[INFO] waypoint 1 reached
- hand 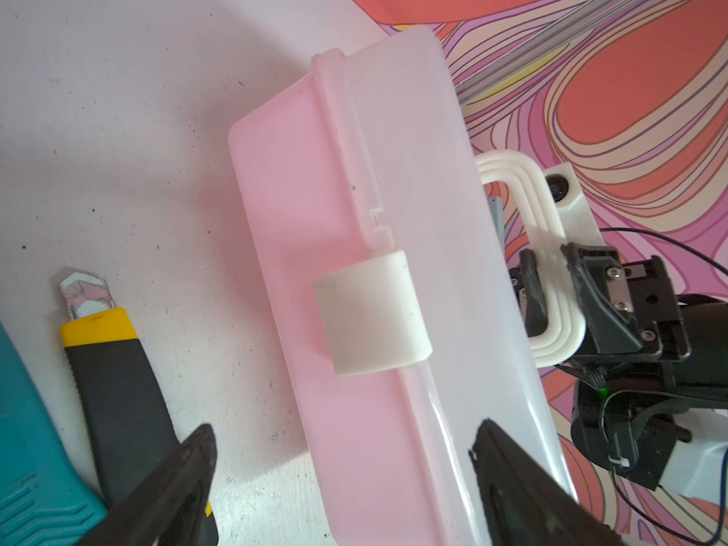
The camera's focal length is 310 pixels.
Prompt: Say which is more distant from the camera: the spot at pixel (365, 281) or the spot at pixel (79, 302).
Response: The spot at pixel (79, 302)

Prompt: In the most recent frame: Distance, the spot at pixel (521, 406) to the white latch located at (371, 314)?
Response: About 80 mm

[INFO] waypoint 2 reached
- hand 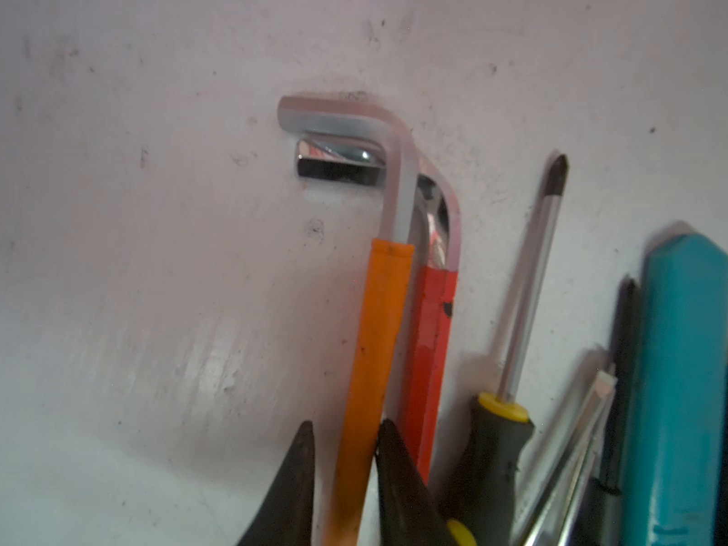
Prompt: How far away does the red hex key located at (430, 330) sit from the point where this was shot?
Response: About 93 mm

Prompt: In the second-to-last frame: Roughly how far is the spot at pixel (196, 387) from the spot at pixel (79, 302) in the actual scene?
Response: About 80 mm

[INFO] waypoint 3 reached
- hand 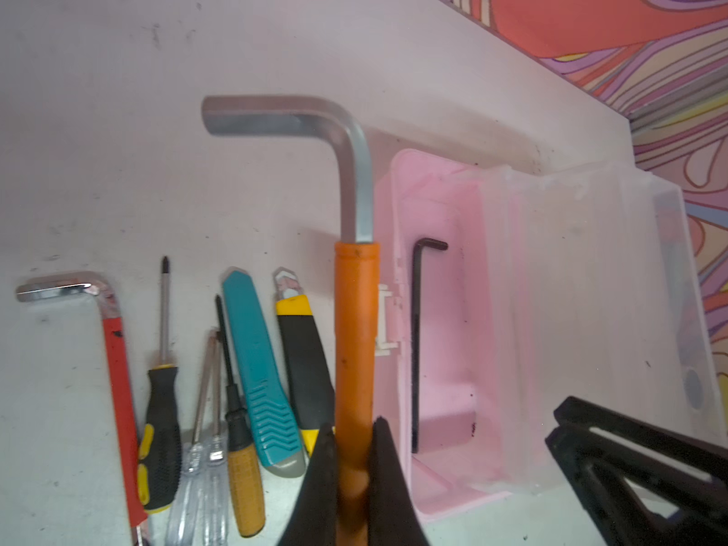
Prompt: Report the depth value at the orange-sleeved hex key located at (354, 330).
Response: About 77 mm

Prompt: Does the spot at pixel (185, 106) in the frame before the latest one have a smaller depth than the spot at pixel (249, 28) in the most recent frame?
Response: Yes

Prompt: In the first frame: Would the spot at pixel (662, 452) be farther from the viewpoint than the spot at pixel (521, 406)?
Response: Yes

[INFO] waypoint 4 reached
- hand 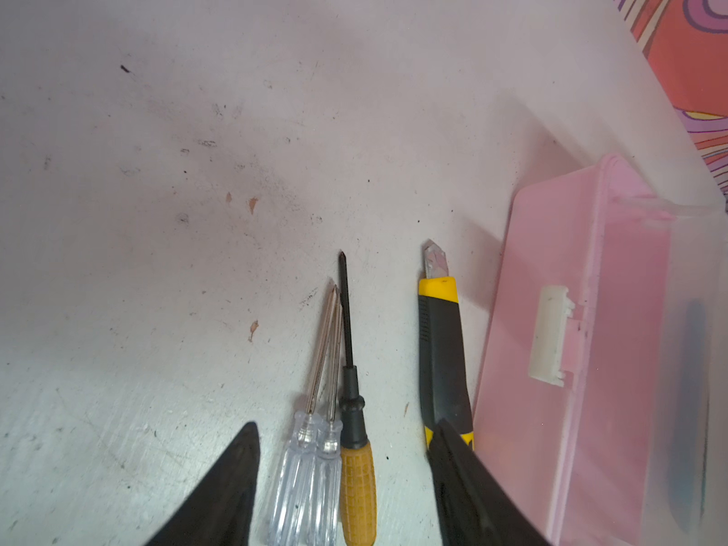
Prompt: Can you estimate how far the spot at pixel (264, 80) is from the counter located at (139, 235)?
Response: About 102 mm

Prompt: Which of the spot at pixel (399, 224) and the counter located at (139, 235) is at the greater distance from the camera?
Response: The spot at pixel (399, 224)

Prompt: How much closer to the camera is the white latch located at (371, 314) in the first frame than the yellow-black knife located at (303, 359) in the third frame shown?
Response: 123 mm

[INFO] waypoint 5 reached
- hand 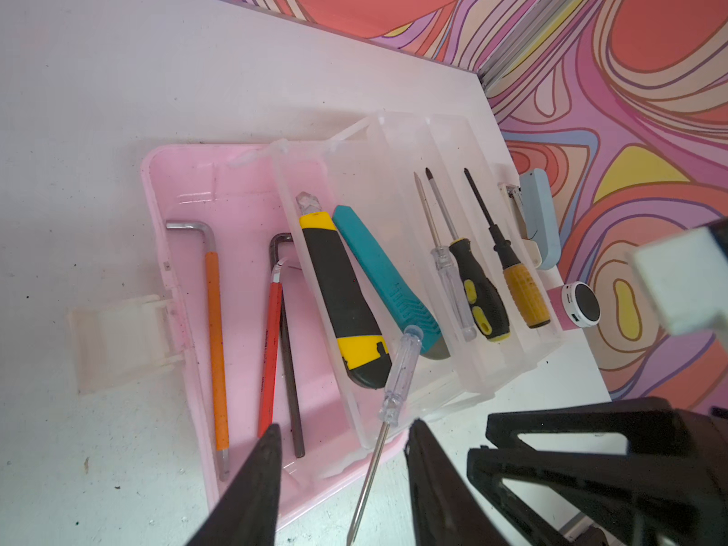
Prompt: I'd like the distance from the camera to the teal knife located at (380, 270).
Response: About 269 mm

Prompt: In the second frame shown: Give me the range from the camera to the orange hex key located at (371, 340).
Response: About 80 mm

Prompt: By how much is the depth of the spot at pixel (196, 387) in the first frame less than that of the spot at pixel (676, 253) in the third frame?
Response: 128 mm

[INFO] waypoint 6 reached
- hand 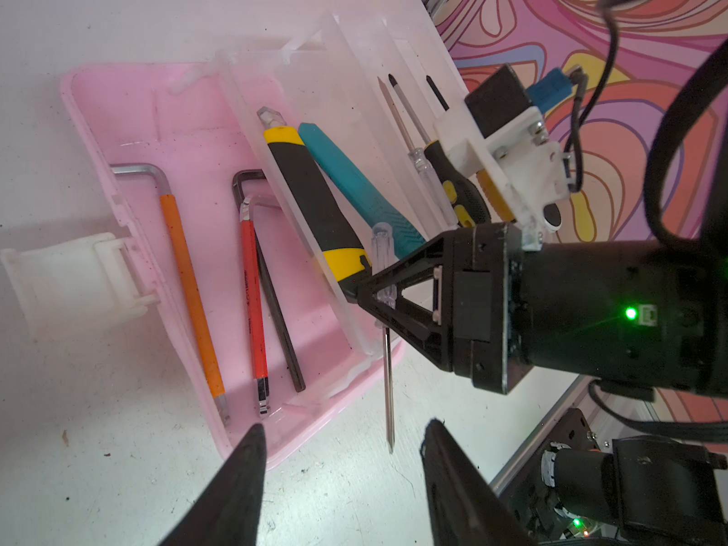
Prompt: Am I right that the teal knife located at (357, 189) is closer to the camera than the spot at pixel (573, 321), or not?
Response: No

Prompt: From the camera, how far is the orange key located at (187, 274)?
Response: About 236 mm

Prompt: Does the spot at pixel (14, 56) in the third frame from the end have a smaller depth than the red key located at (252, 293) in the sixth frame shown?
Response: Yes

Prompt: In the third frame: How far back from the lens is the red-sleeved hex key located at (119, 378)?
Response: About 195 mm

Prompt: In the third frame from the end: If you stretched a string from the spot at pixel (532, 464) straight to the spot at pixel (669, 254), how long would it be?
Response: About 188 mm

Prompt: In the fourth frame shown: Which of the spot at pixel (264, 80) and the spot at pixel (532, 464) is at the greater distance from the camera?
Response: The spot at pixel (532, 464)

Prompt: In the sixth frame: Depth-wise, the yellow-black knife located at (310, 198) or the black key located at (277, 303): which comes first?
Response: The yellow-black knife

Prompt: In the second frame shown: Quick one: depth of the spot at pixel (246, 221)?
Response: About 91 mm

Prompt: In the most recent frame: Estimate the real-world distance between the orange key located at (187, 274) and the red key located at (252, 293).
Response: About 53 mm

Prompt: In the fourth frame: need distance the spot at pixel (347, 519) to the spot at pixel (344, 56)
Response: About 263 mm

